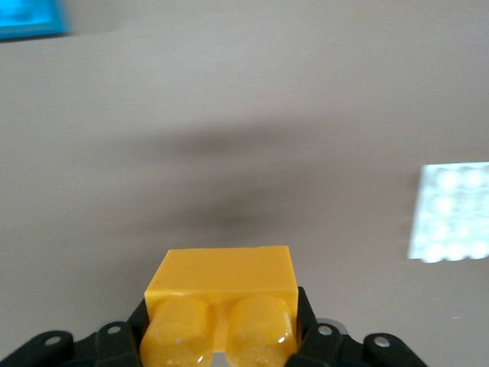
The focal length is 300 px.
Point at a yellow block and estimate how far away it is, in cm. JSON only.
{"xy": [228, 300], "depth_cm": 12.0}
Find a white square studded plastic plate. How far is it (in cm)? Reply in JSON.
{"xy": [451, 227], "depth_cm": 38.5}
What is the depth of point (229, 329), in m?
0.112
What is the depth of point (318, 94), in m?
0.317
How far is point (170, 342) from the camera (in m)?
0.103
